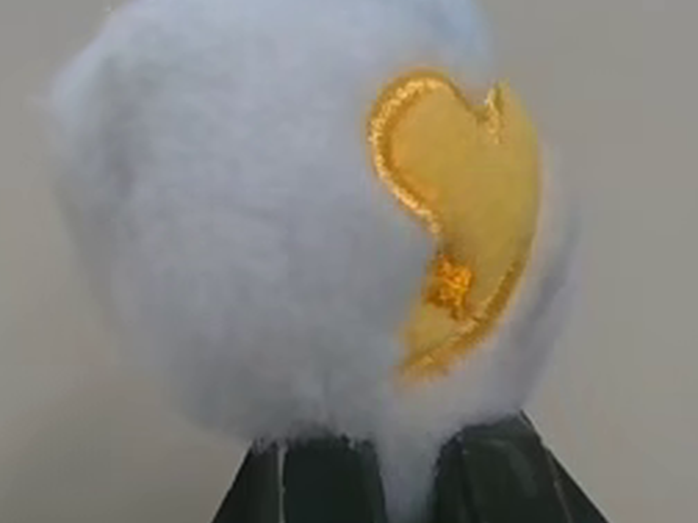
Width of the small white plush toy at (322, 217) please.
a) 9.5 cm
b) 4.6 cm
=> b
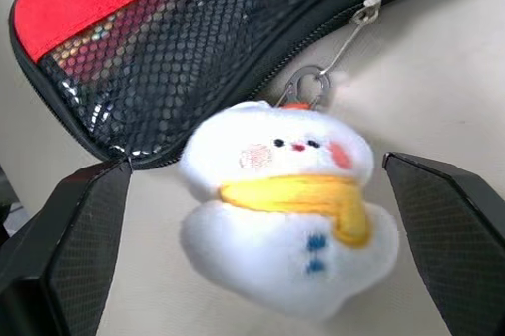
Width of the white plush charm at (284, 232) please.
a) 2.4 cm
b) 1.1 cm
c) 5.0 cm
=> c
